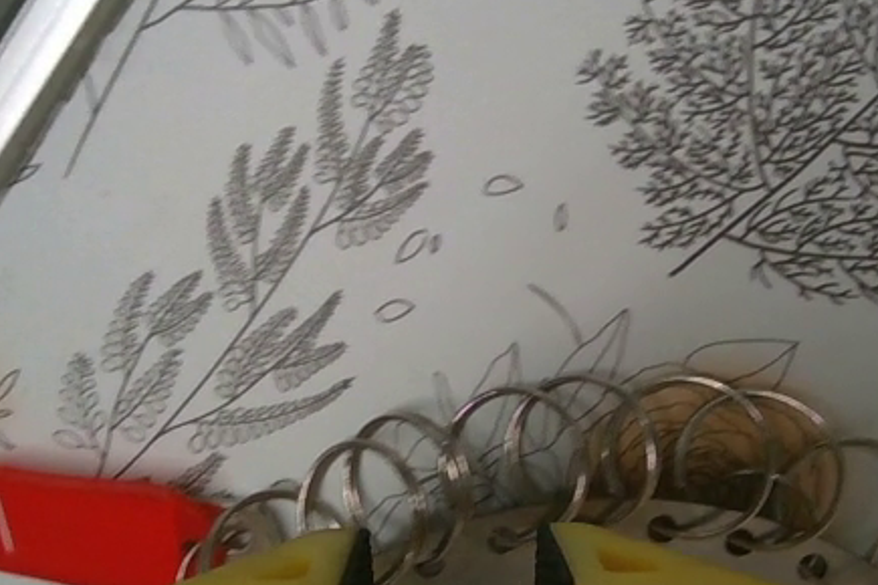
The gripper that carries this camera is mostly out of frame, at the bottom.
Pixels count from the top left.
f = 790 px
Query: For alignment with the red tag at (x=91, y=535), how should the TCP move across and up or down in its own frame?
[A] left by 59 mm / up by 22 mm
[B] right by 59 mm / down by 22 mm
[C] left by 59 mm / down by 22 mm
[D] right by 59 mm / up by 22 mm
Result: C
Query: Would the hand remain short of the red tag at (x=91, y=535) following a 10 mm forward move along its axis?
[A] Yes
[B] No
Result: A
